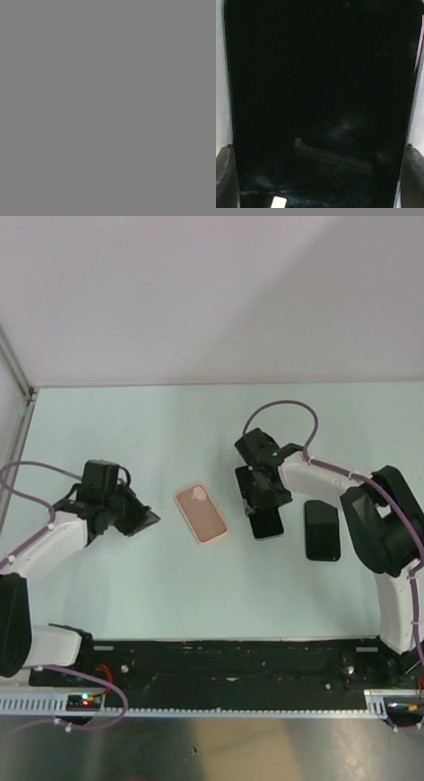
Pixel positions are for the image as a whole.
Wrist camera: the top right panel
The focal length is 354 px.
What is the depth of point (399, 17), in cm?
12.2
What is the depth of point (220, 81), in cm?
14.1
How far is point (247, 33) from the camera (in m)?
0.12
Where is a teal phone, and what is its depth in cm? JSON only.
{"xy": [322, 60], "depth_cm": 12.9}
